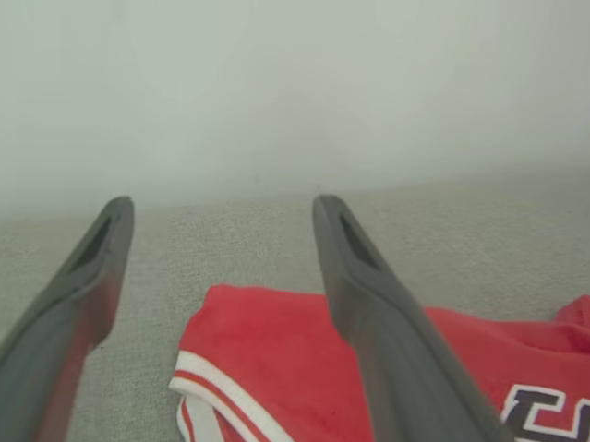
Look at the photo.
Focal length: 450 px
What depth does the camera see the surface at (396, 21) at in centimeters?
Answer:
48.0
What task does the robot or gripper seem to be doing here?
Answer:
It seems to be handling a garment laid on a flat surface, perhaps to fold or pick it up.
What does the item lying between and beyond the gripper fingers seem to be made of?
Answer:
It seems to be made of soft fabric.
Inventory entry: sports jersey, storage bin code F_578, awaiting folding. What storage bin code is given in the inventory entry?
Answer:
F_578
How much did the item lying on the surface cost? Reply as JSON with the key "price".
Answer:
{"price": "cannot tell from the photo"}
